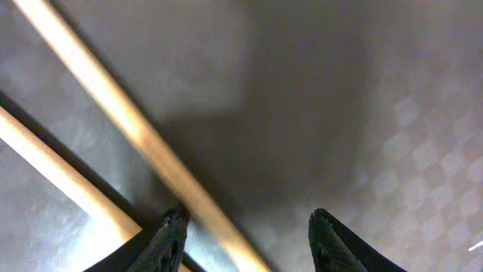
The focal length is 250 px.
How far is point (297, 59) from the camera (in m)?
0.102
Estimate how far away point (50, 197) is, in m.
0.090
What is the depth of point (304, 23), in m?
0.101
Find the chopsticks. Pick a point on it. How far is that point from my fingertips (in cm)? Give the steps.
Where the fingertips would meet: pixel (240, 223), depth ≈ 9.5 cm
Chopsticks: pixel (128, 120), depth ≈ 9.1 cm
Forward = object depth - fingertip depth = 9.1 - 9.5 = -0.4 cm
Right of the fingertips ≈ -4.2 cm
Down from the fingertips ≈ -4.0 cm
Total distance = √(forward² + right² + down²) = √((-0.4)² + (-4.2)² + (-4.0)²) = 5.8 cm
